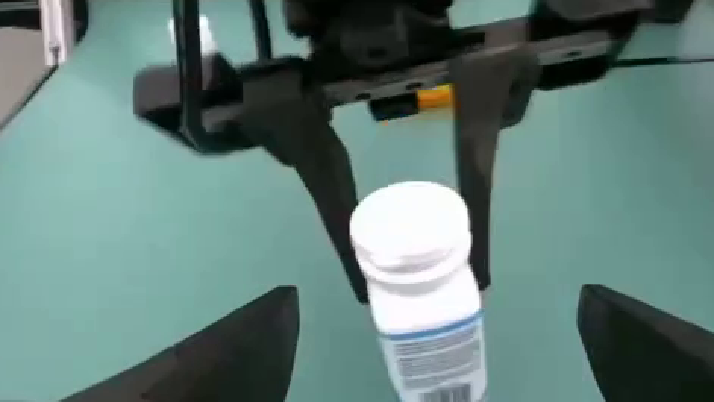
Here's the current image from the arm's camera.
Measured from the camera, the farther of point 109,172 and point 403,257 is point 109,172.
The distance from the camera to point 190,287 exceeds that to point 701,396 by 226 millimetres.
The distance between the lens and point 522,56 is 166 millimetres.
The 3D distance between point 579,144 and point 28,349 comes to 380 millimetres.
